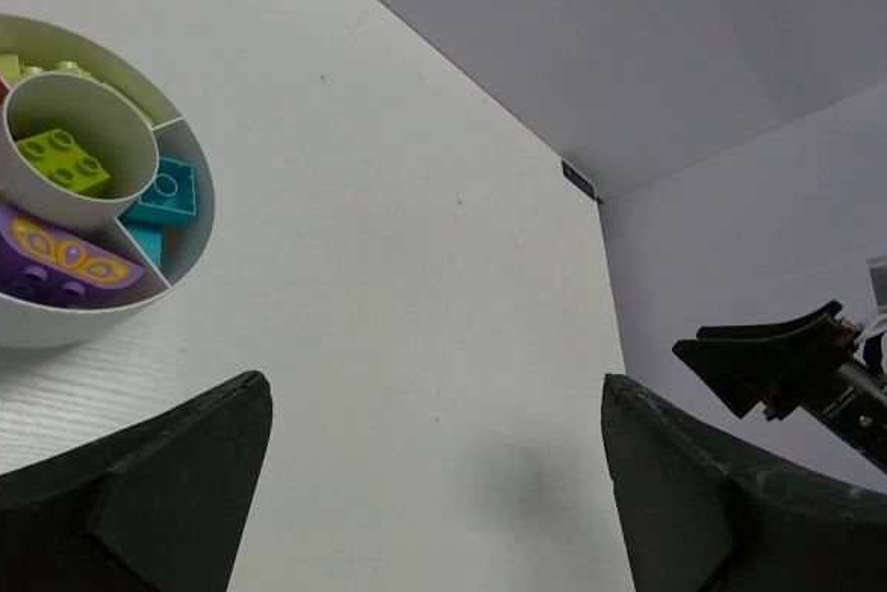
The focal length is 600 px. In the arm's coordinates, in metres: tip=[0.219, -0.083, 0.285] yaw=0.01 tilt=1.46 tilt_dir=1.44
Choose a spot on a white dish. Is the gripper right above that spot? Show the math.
White dish: pixel (132, 306)
Where the gripper would land: (34, 517)
Offset right in the picture ≈ -0.016 m, after correcting for the viewing angle (in raw pixels, the point is right of the landing spot)
Offset up in the picture ≈ 0.082 m
Picture right, in the arm's axes = (cos(yaw), sin(yaw)) = (cos(0.01), sin(0.01)) = (1.000, 0.010)
Picture up, in the arm's axes = (-sin(yaw), cos(yaw)) = (-0.010, 1.000)
Move = offset right × picture right + offset up × picture up = -0.016 × (1.000, 0.010) + 0.082 × (-0.010, 1.000) = (-0.017, 0.082) m
New position = tip + move = (0.219, -0.083) + (-0.017, 0.082) = (0.202, -0.001) m
Distance to move = √((-0.017)² + 0.082²) = 0.084 m
Lined up (within 0.02 m)? 0.084 ≥ 0.02, so no
